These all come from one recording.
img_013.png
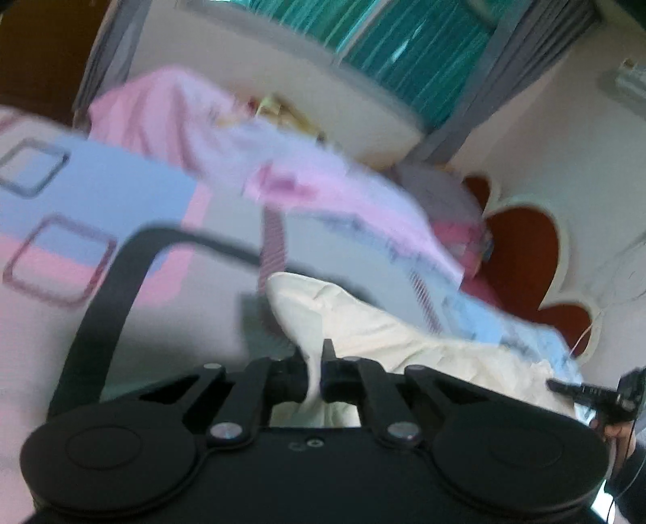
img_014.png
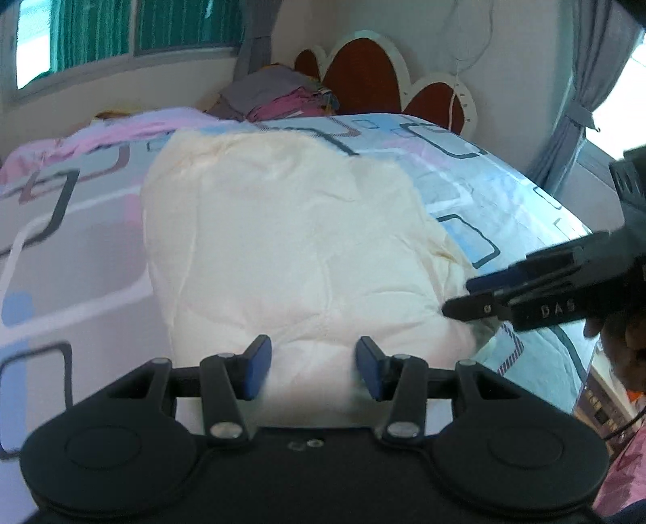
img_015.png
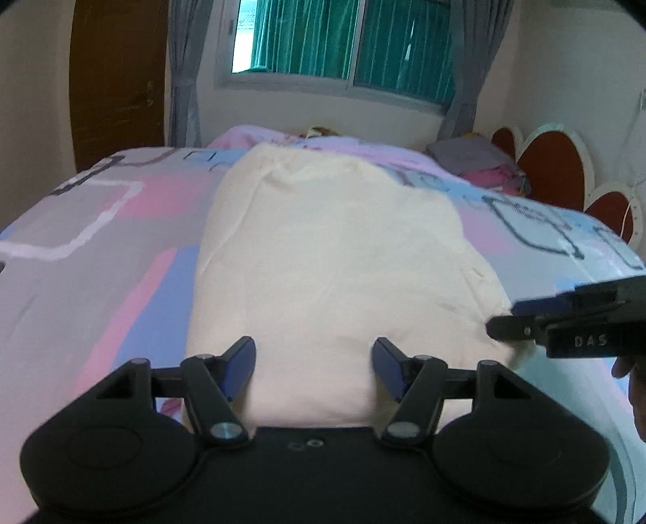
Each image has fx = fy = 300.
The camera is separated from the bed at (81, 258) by 0.266 metres.
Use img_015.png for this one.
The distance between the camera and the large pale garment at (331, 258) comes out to 0.211 metres.
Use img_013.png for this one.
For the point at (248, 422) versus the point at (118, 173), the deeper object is the point at (118, 173).
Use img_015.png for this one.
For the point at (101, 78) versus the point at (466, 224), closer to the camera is the point at (466, 224).
